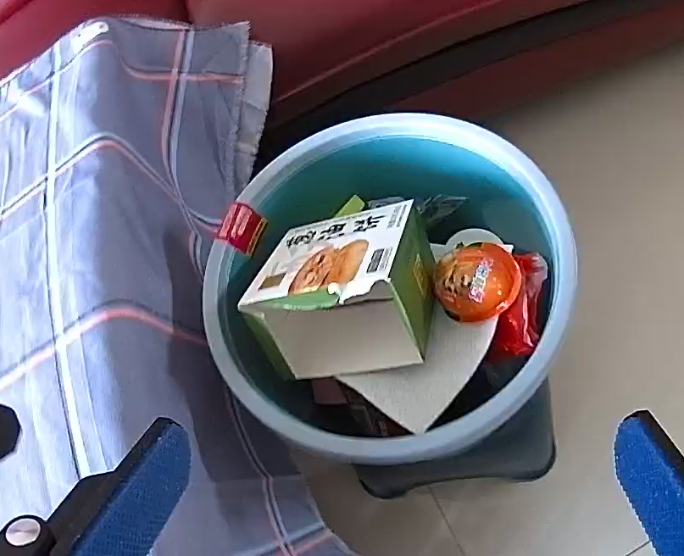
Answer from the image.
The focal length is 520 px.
[request] What distance separates the white-and-green food box at pixel [350, 280] from the camera, in cm? A rough figure will do. Spell it out.
[reply] twenty-seven centimetres
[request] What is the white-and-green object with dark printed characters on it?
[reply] A cardboard box
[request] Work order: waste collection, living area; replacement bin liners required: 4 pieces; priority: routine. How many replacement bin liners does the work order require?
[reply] The work order requires 4 pieces.
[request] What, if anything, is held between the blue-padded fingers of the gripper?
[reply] The gripper is not holding anything.
[request] Estimate depth: the blue-grey trash bin at pixel [545, 220]. Answer in cm. A rough figure will do. Spell it out.
[reply] thirty centimetres
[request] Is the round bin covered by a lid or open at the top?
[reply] The round bin is open at the top.
